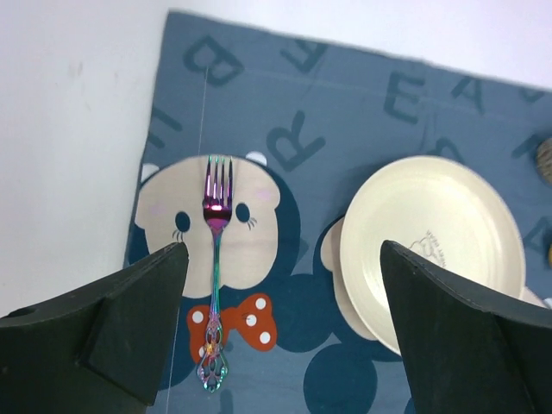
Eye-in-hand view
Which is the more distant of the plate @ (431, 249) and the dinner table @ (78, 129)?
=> the plate
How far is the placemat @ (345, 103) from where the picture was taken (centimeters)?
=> 36.7 centimeters
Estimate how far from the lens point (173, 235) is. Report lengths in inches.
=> 12.0 inches
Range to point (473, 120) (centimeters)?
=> 40.0 centimeters
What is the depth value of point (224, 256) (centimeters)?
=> 31.0 centimeters
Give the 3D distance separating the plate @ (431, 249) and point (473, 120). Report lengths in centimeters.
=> 17.1 centimeters
